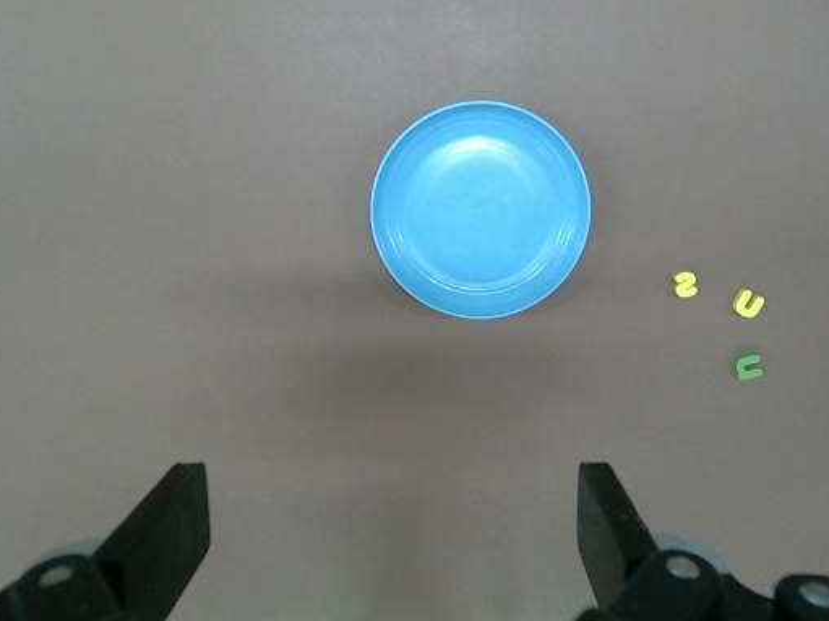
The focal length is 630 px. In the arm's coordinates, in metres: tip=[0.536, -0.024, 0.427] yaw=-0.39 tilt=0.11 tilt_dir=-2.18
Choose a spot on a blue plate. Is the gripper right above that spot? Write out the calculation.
Blue plate: pixel (482, 209)
Going straight down, the gripper lands at: (434, 218)
Gap right in the picture ≈ 0.044 m
Gap up in the picture ≈ 0.007 m
Picture right, in the arm's axes = (cos(yaw), sin(yaw)) = (cos(-0.39), sin(-0.39)) = (0.925, -0.380)
Picture up, in the arm's axes = (-sin(yaw), cos(yaw)) = (0.380, 0.925)
Move = gap right × picture right + gap up × picture up = 0.044 × (0.925, -0.380) + 0.007 × (0.380, 0.925) = (0.043, -0.010) m
New position = tip + move = (0.536, -0.024) + (0.043, -0.010) = (0.579, -0.034) m
Length of the move = √(0.043² + (-0.010)²) = 0.044 m
Lined up (within 0.02 m)? 0.044 ≥ 0.02, so no
